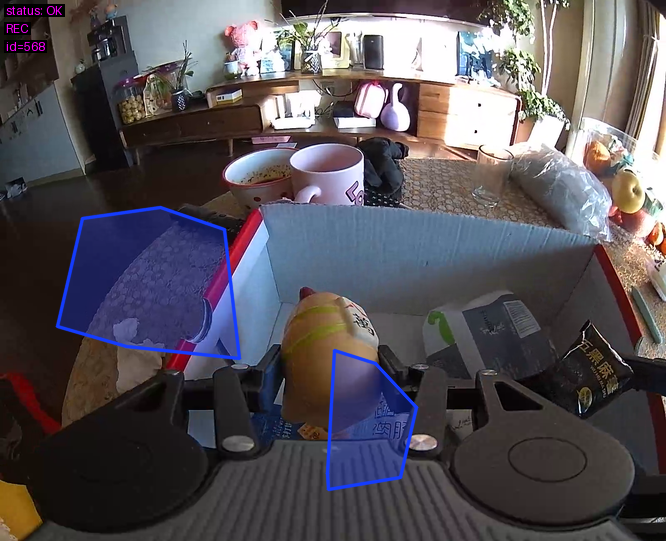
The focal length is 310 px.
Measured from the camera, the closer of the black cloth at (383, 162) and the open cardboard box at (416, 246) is the open cardboard box.
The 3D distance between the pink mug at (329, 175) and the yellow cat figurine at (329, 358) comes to 22.2 cm.
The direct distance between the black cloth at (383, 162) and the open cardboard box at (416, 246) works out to 24.0 cm.
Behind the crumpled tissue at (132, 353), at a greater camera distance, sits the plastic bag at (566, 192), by 10.6 cm.
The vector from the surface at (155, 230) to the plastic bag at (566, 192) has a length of 154.1 cm.
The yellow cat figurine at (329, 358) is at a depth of 11.9 cm.
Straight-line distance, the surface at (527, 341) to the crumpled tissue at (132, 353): 31.7 cm.
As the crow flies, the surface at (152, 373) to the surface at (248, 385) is 18.9 cm.
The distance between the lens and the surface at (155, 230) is 132.4 cm.
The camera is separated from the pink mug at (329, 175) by 29.7 cm.
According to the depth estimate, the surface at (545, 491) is 3.8 cm from the camera.
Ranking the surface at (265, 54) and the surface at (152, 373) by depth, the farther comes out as the surface at (265, 54).
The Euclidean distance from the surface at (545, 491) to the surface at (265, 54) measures 203.7 cm.
